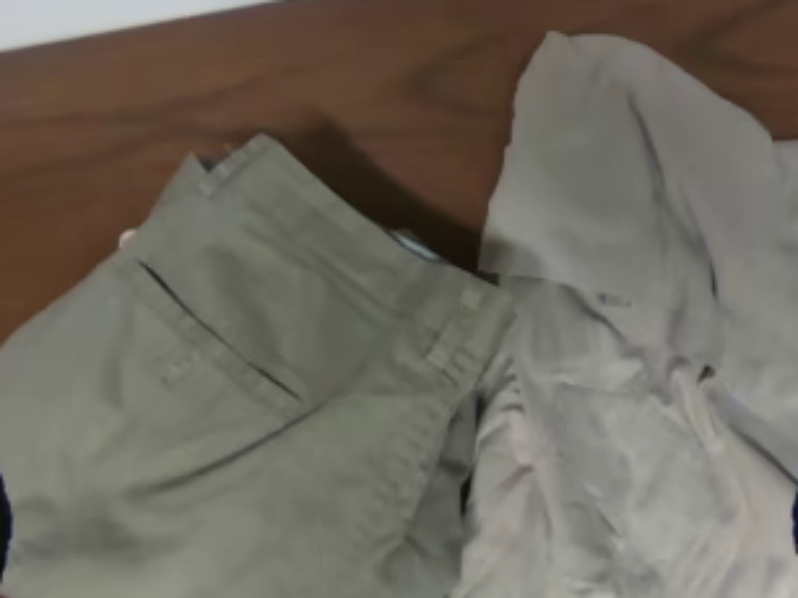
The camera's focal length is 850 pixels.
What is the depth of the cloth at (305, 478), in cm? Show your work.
Real span ≈ 26.2 cm
Edges: (48, 309), (456, 578)
Span in pixels = √((456 - 48)² + (578 - 309)²) = 489 px
Distance from the camera = focal length · real span / span in pixels = 850 · 26.2 / 489 = 45.5 cm
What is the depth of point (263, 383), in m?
0.43
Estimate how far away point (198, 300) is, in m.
0.47
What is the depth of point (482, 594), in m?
0.48
